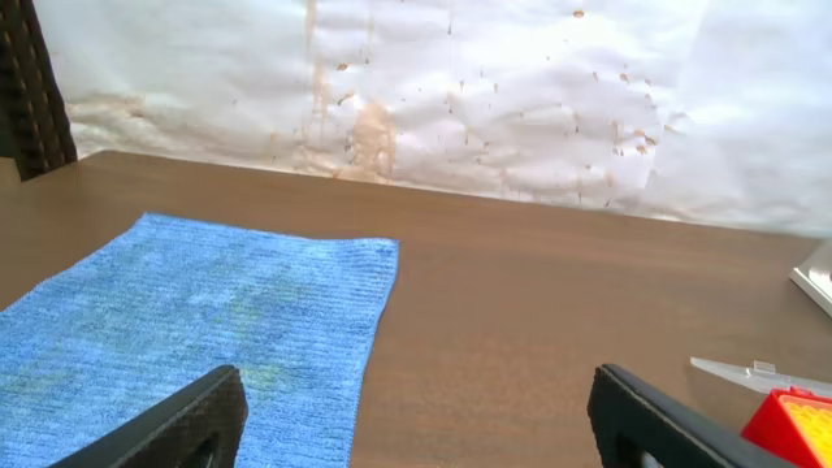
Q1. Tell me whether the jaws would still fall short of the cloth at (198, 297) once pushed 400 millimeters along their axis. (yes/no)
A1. No.

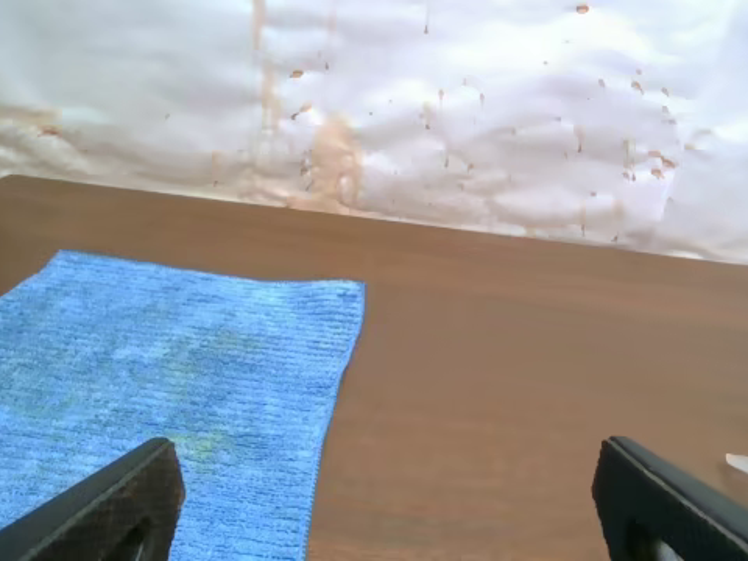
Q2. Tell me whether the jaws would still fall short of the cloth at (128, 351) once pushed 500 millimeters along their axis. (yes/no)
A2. No.

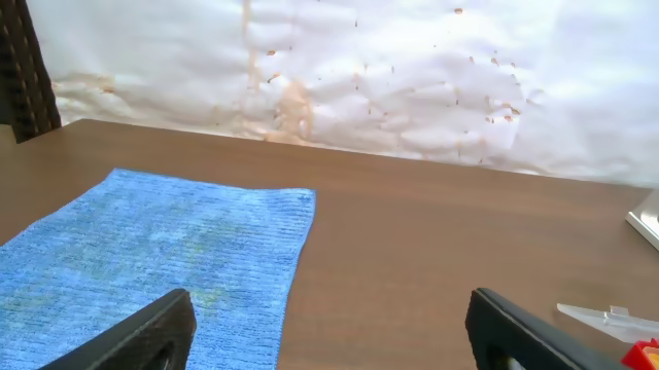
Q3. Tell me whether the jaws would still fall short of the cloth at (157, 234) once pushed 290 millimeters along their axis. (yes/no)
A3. No.

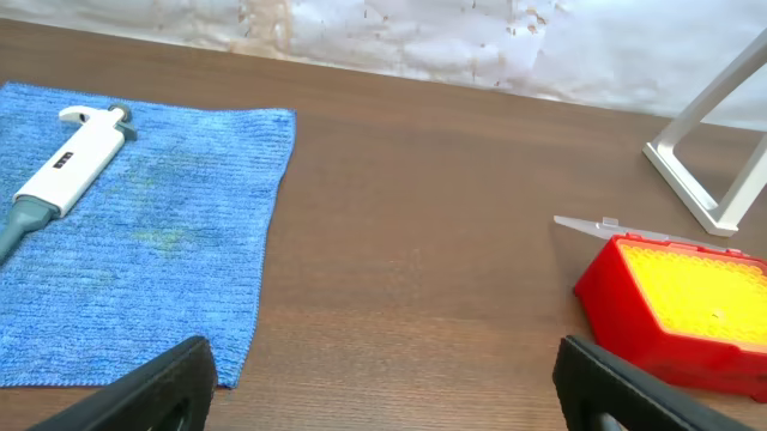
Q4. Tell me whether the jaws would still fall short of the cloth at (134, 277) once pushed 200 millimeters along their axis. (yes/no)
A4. No.

